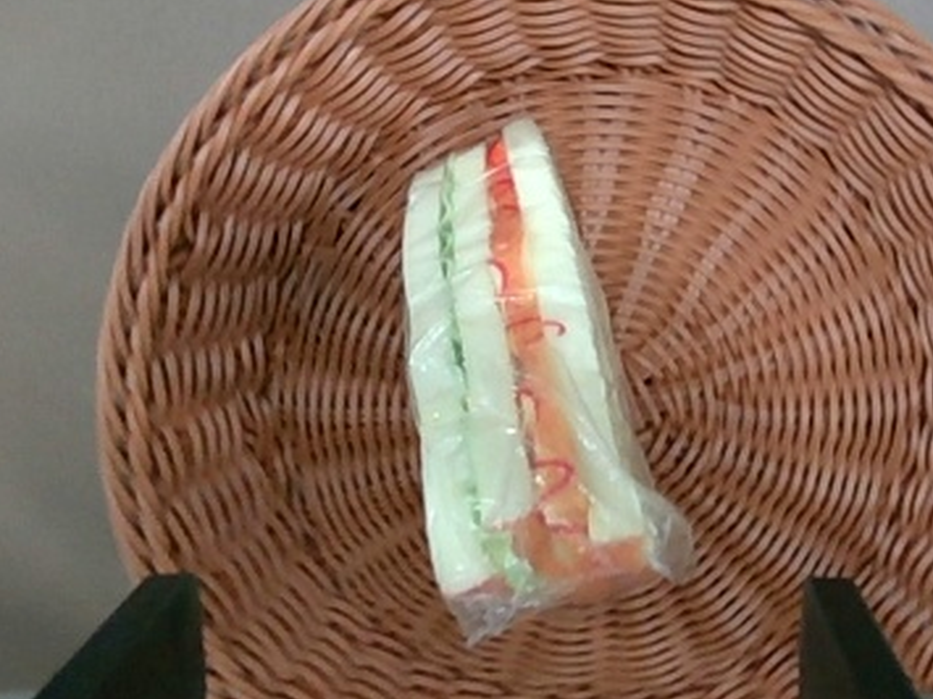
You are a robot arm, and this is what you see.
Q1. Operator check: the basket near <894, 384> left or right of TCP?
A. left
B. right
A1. B

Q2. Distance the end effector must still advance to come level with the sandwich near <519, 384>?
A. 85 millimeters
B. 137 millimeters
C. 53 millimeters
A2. A

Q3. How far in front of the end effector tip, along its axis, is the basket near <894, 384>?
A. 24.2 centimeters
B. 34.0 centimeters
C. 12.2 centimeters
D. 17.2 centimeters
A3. D

